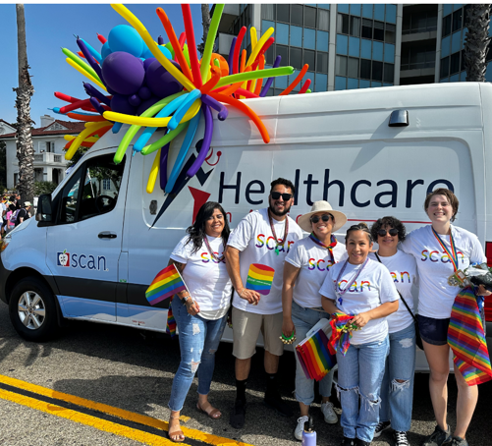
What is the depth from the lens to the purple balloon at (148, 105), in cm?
381.2
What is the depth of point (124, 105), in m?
3.879
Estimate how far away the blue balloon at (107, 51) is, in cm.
411.1
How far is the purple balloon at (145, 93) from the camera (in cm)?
376.6
